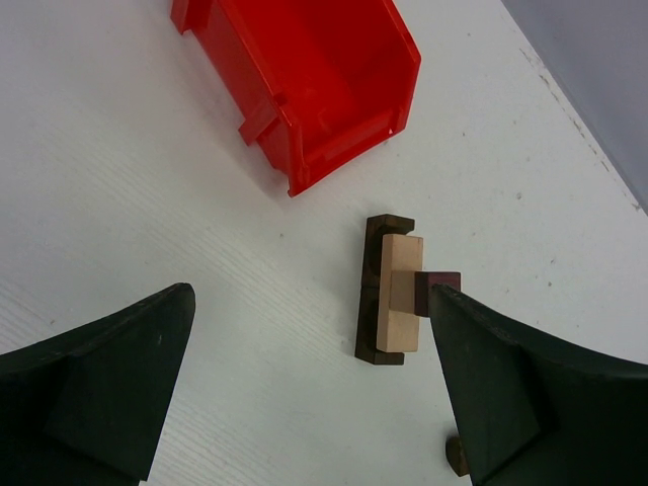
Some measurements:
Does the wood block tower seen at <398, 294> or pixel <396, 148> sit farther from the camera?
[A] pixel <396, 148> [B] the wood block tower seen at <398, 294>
A
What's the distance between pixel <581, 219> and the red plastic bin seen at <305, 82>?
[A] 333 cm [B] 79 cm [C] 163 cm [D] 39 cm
D
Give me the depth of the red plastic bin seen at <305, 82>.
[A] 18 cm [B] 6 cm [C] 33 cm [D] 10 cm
C
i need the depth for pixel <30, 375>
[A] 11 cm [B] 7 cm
B
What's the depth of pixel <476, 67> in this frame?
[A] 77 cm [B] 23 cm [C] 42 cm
C
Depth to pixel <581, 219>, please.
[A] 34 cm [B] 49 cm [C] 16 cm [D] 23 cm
B
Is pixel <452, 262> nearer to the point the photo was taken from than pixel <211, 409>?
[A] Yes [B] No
B
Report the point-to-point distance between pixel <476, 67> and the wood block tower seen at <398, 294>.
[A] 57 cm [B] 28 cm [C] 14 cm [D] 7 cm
B
